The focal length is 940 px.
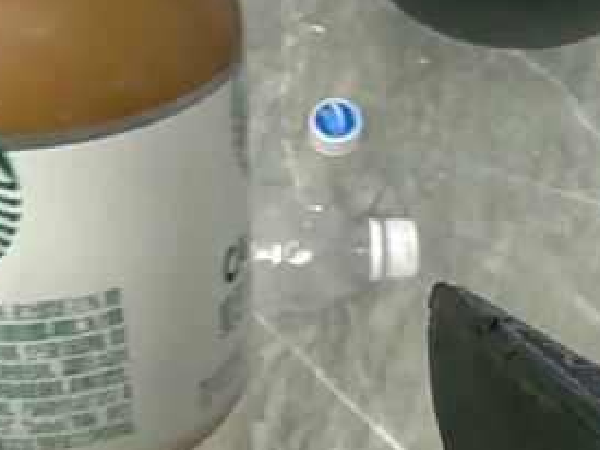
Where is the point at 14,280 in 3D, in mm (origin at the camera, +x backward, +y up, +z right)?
(-94, -6, -29)

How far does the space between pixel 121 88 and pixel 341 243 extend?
425 millimetres

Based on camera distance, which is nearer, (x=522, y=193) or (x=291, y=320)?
(x=291, y=320)

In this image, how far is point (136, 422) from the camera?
4.24 inches

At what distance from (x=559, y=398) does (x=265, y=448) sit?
0.39 metres

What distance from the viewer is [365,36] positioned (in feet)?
1.94

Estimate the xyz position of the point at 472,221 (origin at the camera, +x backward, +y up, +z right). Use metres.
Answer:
(-0.538, 0.002, 0.094)

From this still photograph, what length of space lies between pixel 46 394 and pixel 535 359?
57 millimetres

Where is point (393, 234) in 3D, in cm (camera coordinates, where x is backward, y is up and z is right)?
(-48.0, -0.5, 4.5)

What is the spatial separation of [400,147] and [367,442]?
17.2cm

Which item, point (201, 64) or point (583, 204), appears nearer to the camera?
point (201, 64)

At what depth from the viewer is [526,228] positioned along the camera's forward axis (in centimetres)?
53.7

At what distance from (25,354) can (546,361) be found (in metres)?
0.06

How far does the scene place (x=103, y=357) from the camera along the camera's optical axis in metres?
0.10

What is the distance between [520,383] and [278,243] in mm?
411

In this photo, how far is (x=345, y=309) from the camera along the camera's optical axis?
514 millimetres

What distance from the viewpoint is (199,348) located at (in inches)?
4.34

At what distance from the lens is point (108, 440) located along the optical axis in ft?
0.35

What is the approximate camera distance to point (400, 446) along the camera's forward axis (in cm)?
48.2

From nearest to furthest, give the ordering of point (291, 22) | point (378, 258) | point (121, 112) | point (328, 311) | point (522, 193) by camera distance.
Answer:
1. point (121, 112)
2. point (378, 258)
3. point (328, 311)
4. point (522, 193)
5. point (291, 22)

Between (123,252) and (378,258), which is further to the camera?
(378,258)

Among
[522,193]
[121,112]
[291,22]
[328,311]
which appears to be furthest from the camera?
[291,22]

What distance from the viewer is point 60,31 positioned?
0.280 feet
